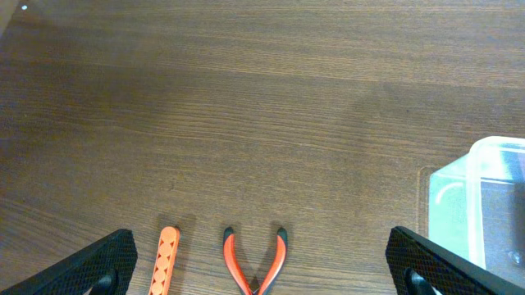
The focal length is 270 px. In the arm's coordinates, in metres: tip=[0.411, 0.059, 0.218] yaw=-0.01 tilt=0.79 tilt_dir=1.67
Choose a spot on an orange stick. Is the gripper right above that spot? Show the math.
Orange stick: at (170, 233)
Spot straight below the gripper: (283, 240)
Offset right in the image ≈ -0.129 m
Offset up in the image ≈ 0.005 m
Image right, in the arm's axes = (cos(yaw), sin(yaw)) = (cos(-0.01), sin(-0.01)) = (1.000, -0.010)
Image up, in the arm's axes = (-sin(yaw), cos(yaw)) = (0.010, 1.000)
Move = offset right × image right + offset up × image up = -0.129 × (1.000, -0.010) + 0.005 × (0.010, 1.000) = (-0.129, 0.006) m
Target = tip + move = (0.411, 0.059) + (-0.129, 0.006) = (0.282, 0.065) m
Distance to move = √((-0.129)² + 0.006²) = 0.129 m
Lined up (within 0.02 m)? 0.129 ≥ 0.02, so no
